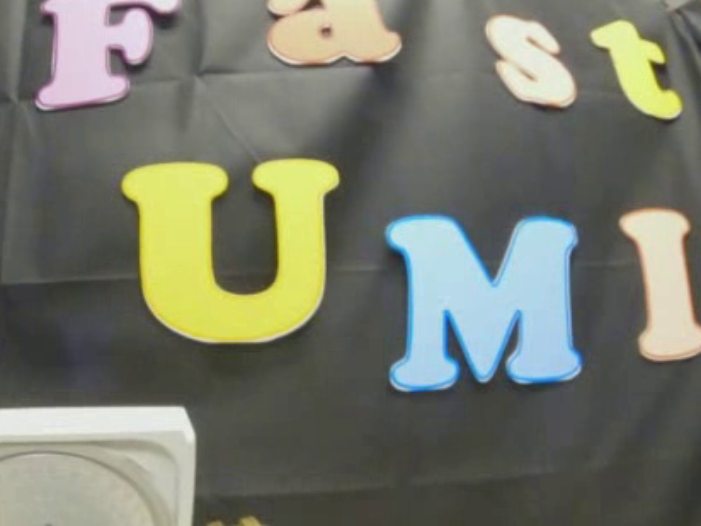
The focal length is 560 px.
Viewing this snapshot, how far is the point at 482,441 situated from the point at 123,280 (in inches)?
28.80

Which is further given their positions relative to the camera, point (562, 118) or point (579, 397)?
point (562, 118)

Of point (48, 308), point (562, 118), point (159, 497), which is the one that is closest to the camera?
point (159, 497)

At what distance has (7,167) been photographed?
2.933ft

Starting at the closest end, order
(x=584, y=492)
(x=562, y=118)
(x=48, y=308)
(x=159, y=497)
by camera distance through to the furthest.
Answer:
(x=159, y=497) → (x=48, y=308) → (x=584, y=492) → (x=562, y=118)

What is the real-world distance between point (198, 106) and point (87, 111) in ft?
0.732

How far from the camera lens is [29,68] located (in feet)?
3.137

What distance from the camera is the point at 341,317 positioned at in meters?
0.929

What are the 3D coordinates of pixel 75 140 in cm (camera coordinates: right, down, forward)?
(-50.7, -28.6, 93.0)

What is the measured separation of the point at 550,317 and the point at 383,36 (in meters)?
0.686

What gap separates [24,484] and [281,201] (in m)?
0.682

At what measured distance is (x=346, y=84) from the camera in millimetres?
1011

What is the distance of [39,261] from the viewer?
0.864m

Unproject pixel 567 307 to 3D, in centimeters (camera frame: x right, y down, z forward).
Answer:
(43.5, 7.9, 101.0)

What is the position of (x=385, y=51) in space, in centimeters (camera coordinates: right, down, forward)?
(10.5, -47.8, 103.8)

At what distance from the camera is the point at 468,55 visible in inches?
42.05

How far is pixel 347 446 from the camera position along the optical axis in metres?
0.896

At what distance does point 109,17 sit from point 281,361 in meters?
0.916

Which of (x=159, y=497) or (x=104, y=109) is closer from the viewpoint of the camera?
(x=159, y=497)

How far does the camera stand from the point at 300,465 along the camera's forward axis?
0.875 m

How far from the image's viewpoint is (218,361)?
0.886m

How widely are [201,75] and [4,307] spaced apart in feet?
2.110

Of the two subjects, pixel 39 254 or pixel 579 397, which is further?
pixel 579 397
